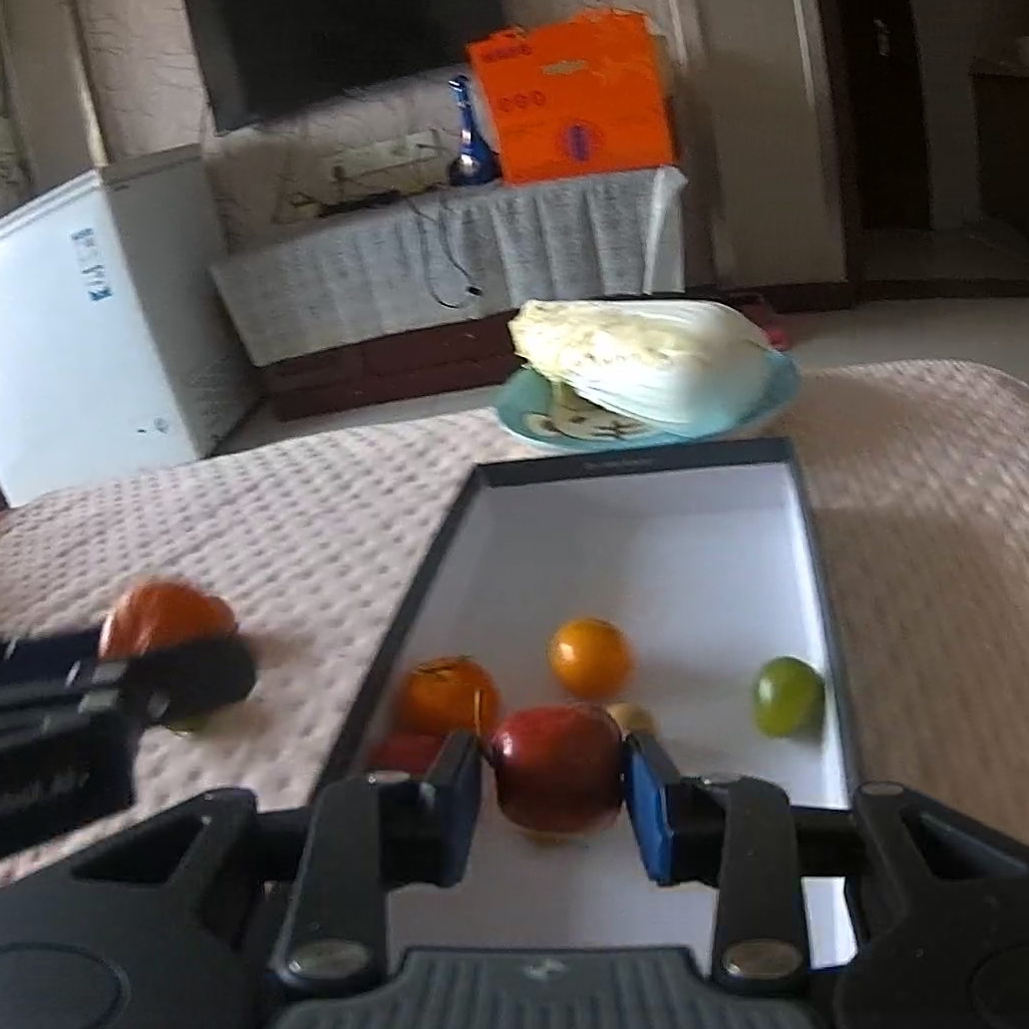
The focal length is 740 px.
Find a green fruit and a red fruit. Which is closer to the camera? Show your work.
Green fruit: pixel (789, 696), depth ≈ 25.1 cm
Red fruit: pixel (557, 776), depth ≈ 12.4 cm
Compare the depths: 12.4 < 25.1
Closer: red fruit
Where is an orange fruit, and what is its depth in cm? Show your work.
Position in the image: (589, 656)
Edges: (548, 660), (634, 660)
Size in the image = 634 − 548 = 86 px
Actual size ≈ 3.4 cm
Depth = focal length × actual size ÷ size in the image = 740 × 3.4 ÷ 86 = 29.3 cm
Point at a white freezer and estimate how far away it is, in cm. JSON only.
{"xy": [79, 322], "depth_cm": 158.6}
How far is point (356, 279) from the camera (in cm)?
173.7
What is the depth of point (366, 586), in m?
0.403
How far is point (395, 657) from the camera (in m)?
0.298
